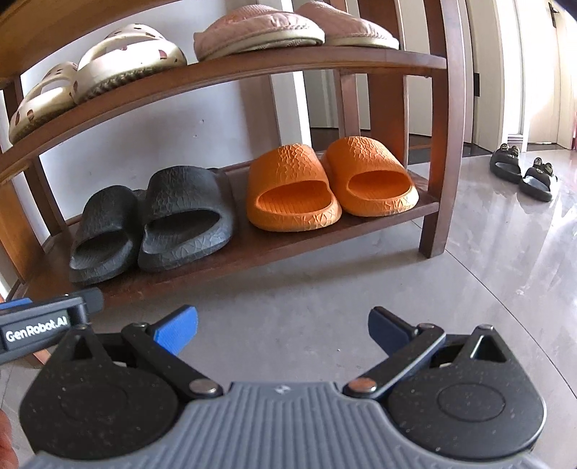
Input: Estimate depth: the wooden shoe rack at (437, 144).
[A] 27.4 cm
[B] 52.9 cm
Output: A
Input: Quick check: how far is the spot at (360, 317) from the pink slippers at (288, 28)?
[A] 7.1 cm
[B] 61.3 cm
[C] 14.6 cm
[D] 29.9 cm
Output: D
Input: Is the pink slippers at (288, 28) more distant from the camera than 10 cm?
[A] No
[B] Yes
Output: B
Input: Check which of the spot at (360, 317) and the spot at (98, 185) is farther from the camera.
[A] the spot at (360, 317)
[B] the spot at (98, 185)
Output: B
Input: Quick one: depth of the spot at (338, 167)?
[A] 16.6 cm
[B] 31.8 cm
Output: B
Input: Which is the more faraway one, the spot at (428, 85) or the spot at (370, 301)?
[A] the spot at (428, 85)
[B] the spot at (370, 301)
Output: A
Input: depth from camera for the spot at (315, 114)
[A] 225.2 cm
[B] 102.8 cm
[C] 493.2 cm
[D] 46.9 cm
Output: B
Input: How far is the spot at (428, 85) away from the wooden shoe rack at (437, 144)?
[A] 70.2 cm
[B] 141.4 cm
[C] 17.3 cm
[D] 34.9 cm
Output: A
